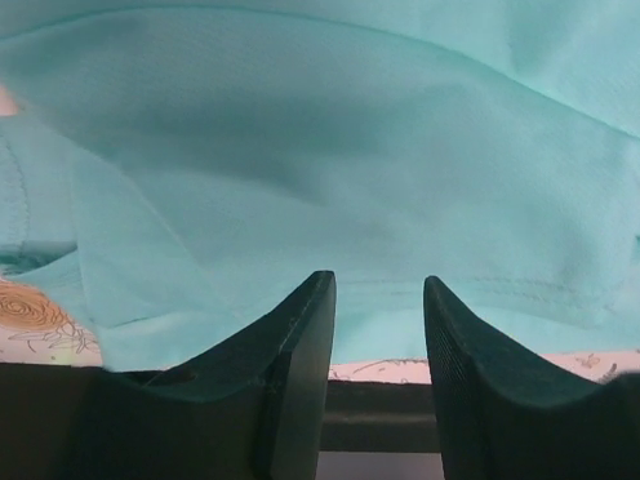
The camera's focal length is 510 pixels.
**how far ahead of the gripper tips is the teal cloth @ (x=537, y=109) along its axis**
Approximately 48 millimeters

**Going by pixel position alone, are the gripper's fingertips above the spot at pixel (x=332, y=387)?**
Yes

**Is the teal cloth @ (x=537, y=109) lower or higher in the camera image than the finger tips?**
Higher

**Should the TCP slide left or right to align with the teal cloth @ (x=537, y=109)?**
Right

